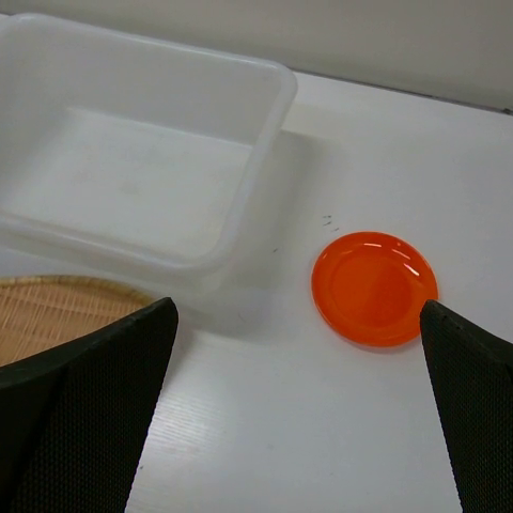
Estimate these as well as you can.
Q: Compute the distance along the gripper's forward axis from the finger tips to the orange plate at <374, 283>.
A: 22.0 cm
Q: How far should the hand move laterally to line up with the orange plate at <374, 283>?
A: right by 7.8 cm
